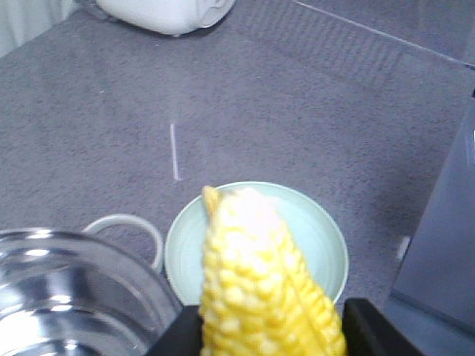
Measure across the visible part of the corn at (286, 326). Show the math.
Physical size ≈ 3.1 cm
Endpoints: (203, 328), (340, 325)
Apparent size = √((340 − 203)² + (328 − 325)²) = 137 px
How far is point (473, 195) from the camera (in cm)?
103.6
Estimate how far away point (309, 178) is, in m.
0.605
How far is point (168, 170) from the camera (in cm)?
59.0
